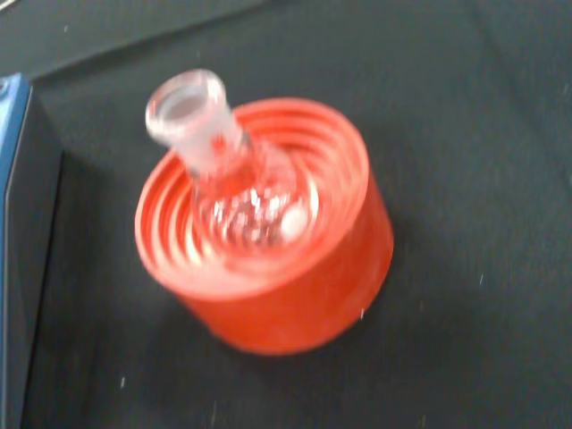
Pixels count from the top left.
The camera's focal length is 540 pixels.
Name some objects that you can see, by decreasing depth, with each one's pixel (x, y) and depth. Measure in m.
blue and black device: [30, 152], 0.290 m
clear glass flask: [248, 196], 0.197 m
red flask stand: [301, 299], 0.186 m

